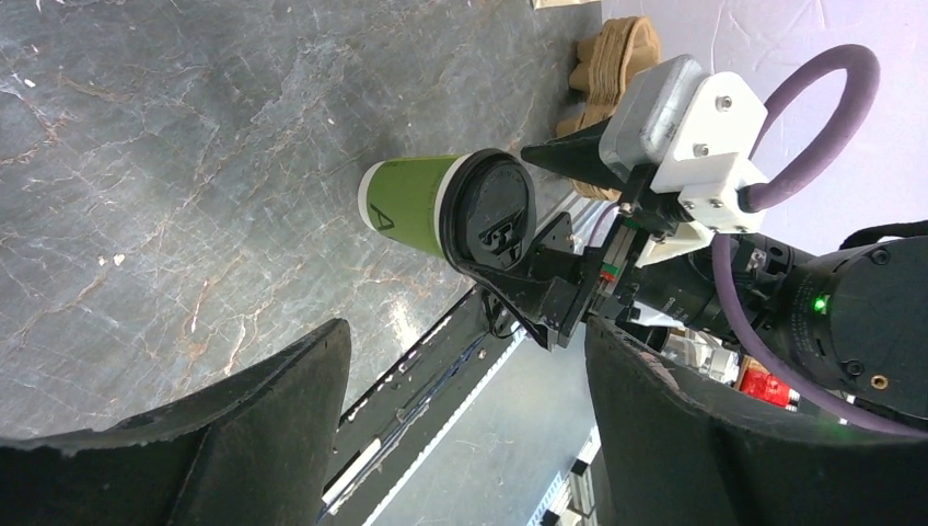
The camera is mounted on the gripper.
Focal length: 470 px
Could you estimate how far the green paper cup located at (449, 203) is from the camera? Depth: 30.0 cm.
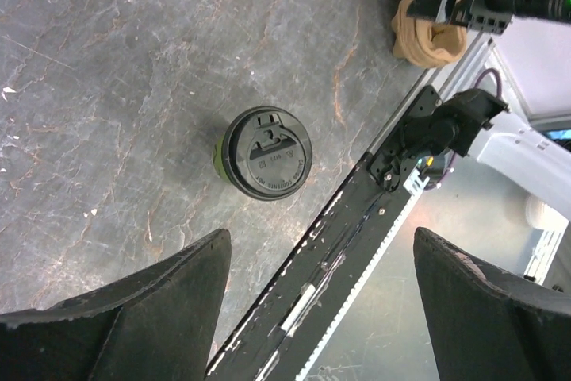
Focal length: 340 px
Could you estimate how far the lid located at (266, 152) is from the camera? Depth: 31.8 cm.
